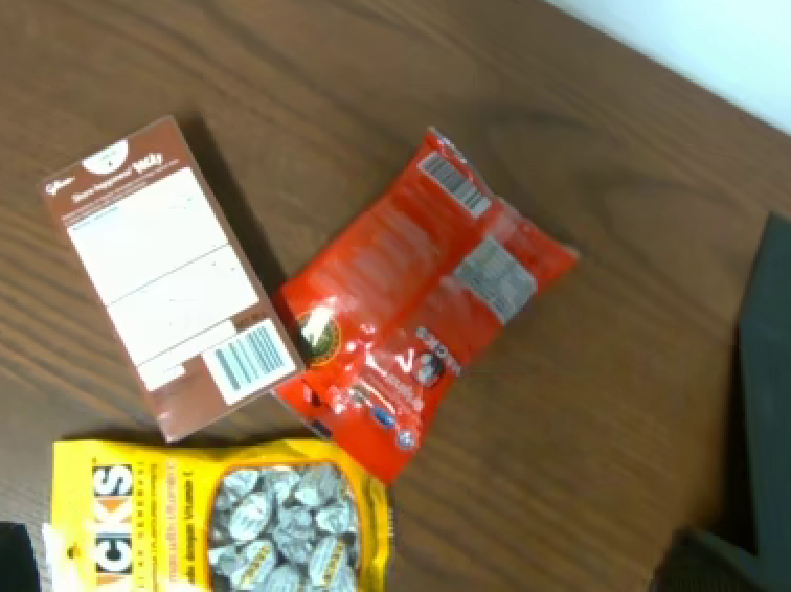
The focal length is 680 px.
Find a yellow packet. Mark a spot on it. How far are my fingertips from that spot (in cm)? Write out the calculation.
Where the fingertips would meet: at (336, 561), depth ≈ 9.5 cm
Yellow packet: at (218, 542), depth ≈ 33.4 cm
Ahead = object depth - fingertip depth = 33.4 - 9.5 = 23.9 cm
Right of the fingertips ≈ -6.0 cm
Down from the fingertips ≈ 7.5 cm
Total distance = √(ahead² + right² + down²) = √(23.9² + (-6.0)² + 7.5²) = 25.8 cm
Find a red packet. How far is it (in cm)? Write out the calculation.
Position in the image: (404, 300)
Edges: (306, 422), (495, 196)
Apparent size = √((495 - 306)² + (422 - 196)²) = 295 px
True size ≈ 16.1 cm
Distance from the camera = focal length × true size / apparent size = 680 × 16.1 / 295 = 37.1 cm
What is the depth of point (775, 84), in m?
0.447
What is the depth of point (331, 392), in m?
0.355
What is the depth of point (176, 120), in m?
0.382
